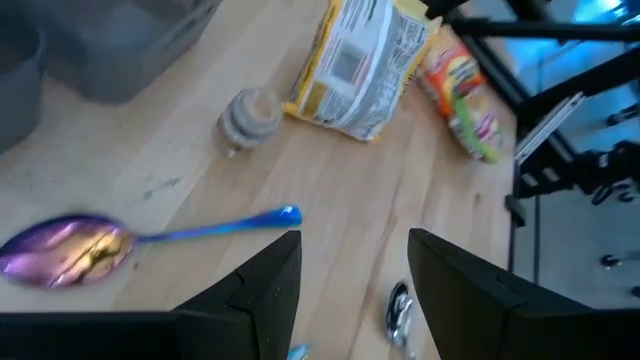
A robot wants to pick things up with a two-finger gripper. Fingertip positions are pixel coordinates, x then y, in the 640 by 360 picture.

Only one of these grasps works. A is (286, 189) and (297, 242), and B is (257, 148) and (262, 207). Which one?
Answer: A

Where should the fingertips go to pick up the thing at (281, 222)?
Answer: [[242, 199], [245, 248]]

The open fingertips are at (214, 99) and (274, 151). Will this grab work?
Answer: Yes

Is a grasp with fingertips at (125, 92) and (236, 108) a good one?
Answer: No

